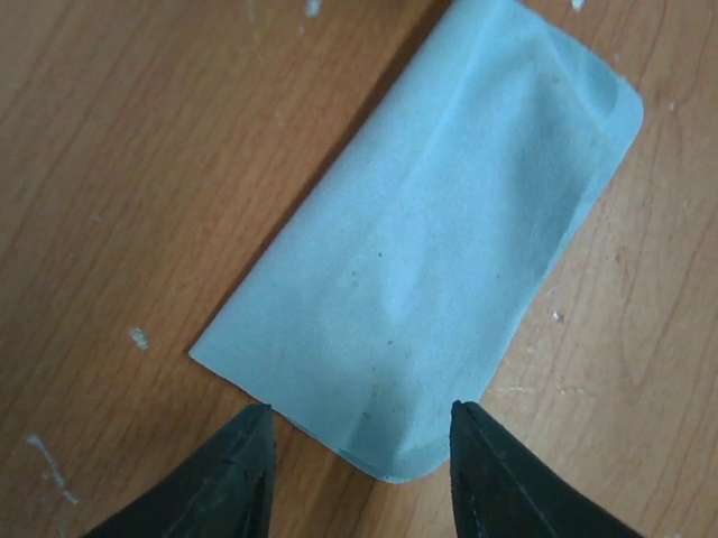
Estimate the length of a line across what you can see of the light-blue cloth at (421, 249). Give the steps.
True size ≈ 13.6 cm
Opposite edges: (302, 429), (564, 35)
Size in pixels = √((564 − 302)² + (429 − 35)²) = 473 px
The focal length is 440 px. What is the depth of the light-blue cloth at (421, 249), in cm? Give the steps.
Depth = focal length × true size ÷ size in pixels = 440 × 13.6 ÷ 473 = 12.7 cm
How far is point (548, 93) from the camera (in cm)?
12.8
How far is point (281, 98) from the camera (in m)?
0.12
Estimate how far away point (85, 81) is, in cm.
11.8
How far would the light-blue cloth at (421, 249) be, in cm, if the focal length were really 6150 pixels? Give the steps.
Depth = focal length × true size ÷ size in pixels = 6150 × 13.6 ÷ 473 = 176.8 cm
